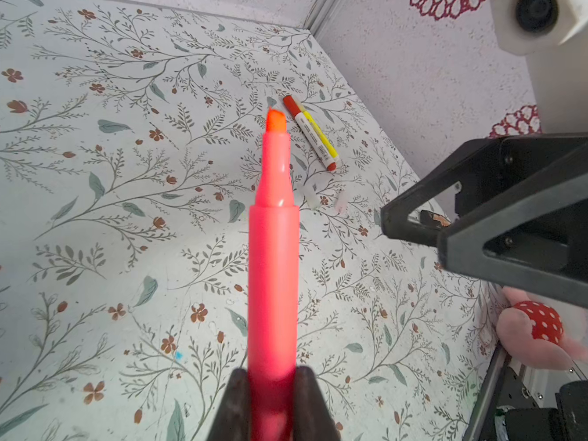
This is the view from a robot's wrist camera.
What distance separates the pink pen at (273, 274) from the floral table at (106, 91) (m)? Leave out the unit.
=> 0.36
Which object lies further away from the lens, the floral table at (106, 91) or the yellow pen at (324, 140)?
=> yellow pen
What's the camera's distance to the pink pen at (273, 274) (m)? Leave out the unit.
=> 0.08
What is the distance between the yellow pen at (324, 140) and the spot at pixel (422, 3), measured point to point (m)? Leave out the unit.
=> 0.36
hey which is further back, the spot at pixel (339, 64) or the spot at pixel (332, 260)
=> spot at pixel (339, 64)
